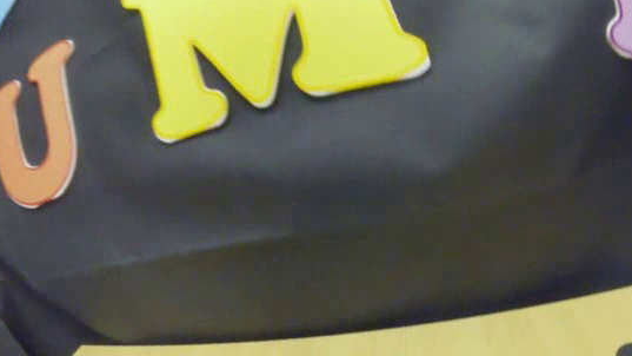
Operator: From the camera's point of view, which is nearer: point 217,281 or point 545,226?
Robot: Point 545,226 sits closer.
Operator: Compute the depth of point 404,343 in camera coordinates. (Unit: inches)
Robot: The camera is 17.2 inches from point 404,343.
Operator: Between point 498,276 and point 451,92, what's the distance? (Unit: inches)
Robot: About 10.8 inches apart.
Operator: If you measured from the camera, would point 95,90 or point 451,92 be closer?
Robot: Looks like point 451,92.
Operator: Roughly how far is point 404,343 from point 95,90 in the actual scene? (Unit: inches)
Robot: Somewhere around 23.4 inches.
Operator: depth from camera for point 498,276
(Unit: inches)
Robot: It's roughly 17.4 inches from the lens.
